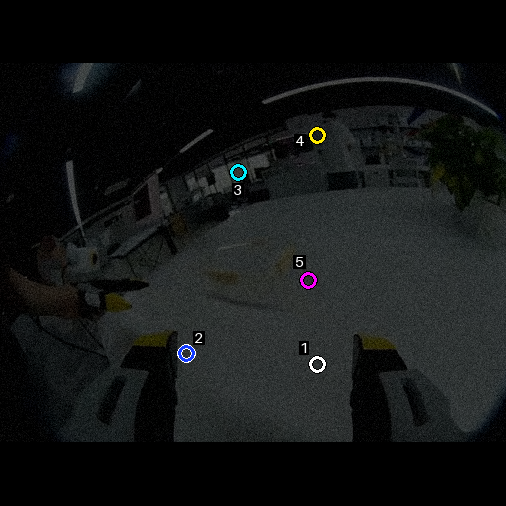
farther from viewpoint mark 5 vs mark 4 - mark 4
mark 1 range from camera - 157 mm
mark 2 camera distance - 226 mm
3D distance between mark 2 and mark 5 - 238 mm
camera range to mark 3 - 5189 mm
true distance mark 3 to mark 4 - 3519 mm
